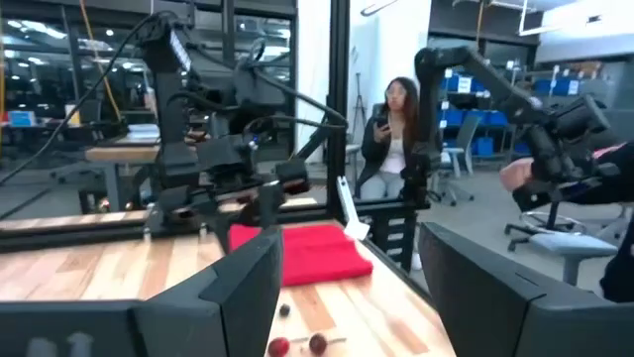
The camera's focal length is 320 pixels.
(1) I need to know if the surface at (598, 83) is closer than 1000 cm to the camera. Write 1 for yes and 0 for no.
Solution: 1
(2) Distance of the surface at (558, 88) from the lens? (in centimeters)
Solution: It's 506.5 cm away.
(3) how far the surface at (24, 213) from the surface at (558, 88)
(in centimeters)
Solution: Close to 706.1 cm.
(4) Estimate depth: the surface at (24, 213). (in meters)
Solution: Depth: 2.870 m.
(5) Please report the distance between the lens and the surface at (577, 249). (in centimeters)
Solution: I'd say 78.4 cm.
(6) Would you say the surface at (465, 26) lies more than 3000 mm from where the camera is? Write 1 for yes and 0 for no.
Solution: 1
